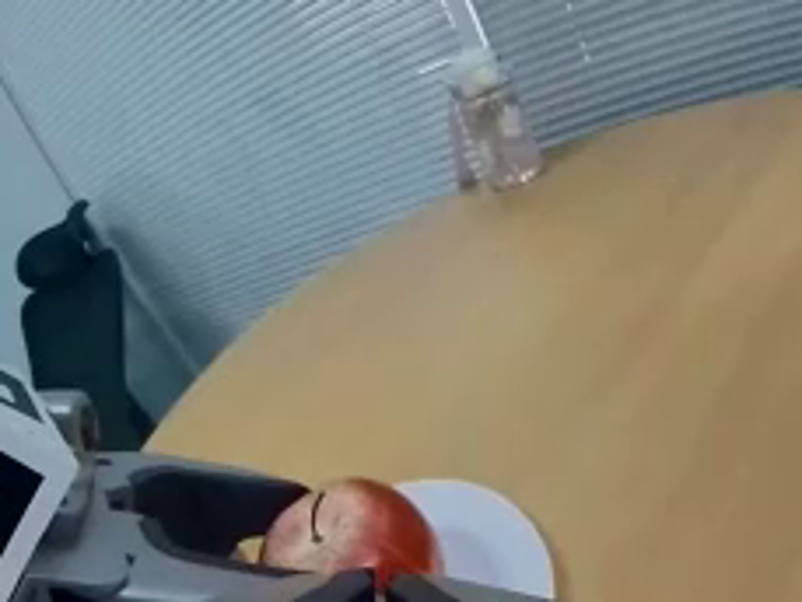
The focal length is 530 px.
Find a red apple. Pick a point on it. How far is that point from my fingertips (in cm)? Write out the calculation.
Where the fingertips would meet: pixel (349, 562), depth ≈ 10.7 cm
Red apple: pixel (358, 523), depth ≈ 19.5 cm
Ahead = object depth - fingertip depth = 19.5 - 10.7 = 8.8 cm
Right of the fingertips ≈ -0.2 cm
Down from the fingertips ≈ 2.7 cm
Straight-line distance = √(ahead² + right² + down²) = √(8.8² + (-0.2)² + 2.7²) = 9.2 cm
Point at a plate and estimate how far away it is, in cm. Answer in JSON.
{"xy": [485, 530], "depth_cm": 24.1}
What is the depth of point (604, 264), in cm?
41.5
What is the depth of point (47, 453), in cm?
11.9
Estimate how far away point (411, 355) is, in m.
0.433
